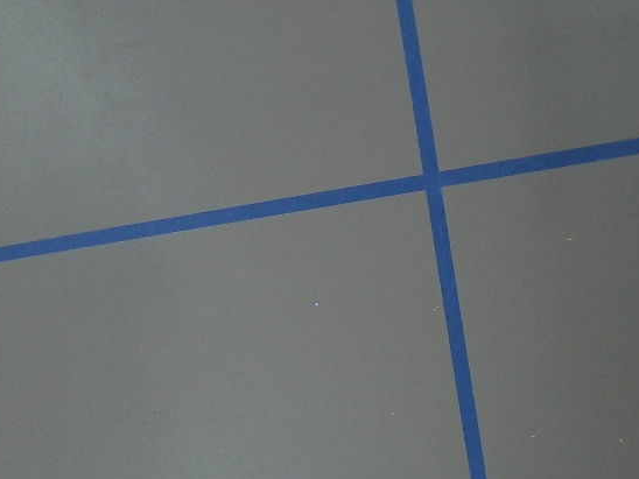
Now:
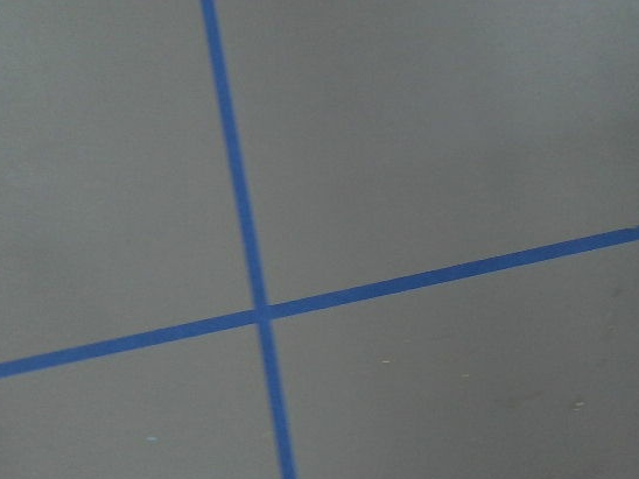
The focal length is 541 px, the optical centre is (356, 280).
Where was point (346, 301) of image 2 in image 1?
[527, 170]
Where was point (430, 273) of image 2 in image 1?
[627, 142]
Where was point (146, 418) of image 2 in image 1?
[307, 283]
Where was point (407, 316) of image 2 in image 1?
[595, 190]
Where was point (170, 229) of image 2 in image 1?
[338, 84]
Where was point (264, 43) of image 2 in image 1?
out of view
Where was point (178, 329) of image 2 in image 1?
[343, 192]
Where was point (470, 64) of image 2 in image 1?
out of view
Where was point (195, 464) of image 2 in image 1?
[355, 332]
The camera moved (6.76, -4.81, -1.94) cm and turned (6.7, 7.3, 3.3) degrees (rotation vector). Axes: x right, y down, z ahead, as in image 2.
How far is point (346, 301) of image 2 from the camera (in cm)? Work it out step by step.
In image 1: (527, 170)
Lens distortion: small
With the camera's turn undone = (527, 170) rotated by (-6.7, -7.3, -3.3) degrees = (447, 230)
Disparity in x = 447 − 346 = 101 px
Pixels from centre = 447 − 356 = 91 px
Depth = (focal length × move right − pixels from centre × move ahead) ÷ disparity = (541 × 6.76 − 91 × (-1.94)) ÷ 101 = (3657.16 − (-176.54)) ÷ 101 = 3833.7 ÷ 101 = 38.0 cm
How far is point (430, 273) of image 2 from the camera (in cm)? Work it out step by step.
In image 1: (627, 142)
Lens distortion: small
With the camera's turn undone = (627, 142) rotated by (-6.7, -7.3, -3.3) degrees = (535, 201)
Disparity in x = 535 − 430 = 105 px
Pixels from centre = 535 − 356 = 179 px
Depth = (focal length × move right − pixels from centre × move ahead) ÷ disparity = (541 × 6.76 − 179 × (-1.94)) ÷ 105 = (3657.16 − (-347.26)) ÷ 105 = 4004.42 ÷ 105 = 38.1 cm
